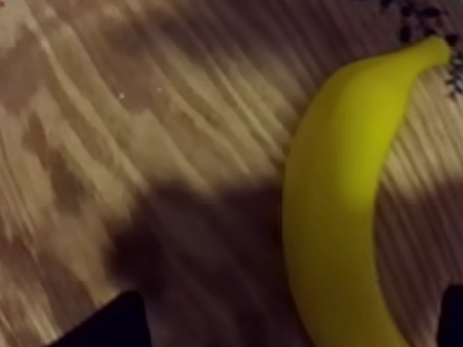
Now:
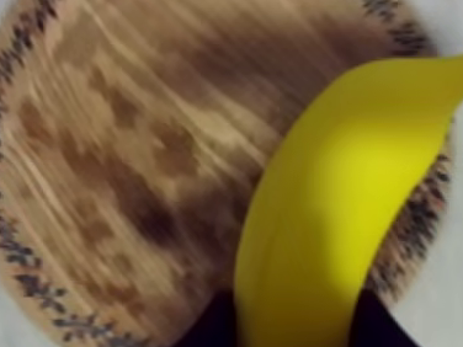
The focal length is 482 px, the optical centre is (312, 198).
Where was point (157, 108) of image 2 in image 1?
[108, 192]
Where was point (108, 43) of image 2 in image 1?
[55, 82]
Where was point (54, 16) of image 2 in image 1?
out of view
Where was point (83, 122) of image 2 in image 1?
[12, 194]
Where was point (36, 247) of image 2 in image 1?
out of view
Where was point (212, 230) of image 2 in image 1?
out of view
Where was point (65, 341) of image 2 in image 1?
out of view
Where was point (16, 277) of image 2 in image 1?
out of view
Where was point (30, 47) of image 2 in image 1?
out of view
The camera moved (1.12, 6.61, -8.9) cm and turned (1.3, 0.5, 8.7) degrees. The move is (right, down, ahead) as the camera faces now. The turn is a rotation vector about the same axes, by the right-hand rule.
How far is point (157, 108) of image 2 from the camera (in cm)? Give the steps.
Match in image 1: (108, 192)
Lens distortion: too large to triangulate
Depth by eye ≈ 26.4 cm
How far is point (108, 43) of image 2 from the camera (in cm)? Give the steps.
Match in image 1: (55, 82)
Lens distortion: too large to triangulate
Depth by eye ≈ 25.7 cm
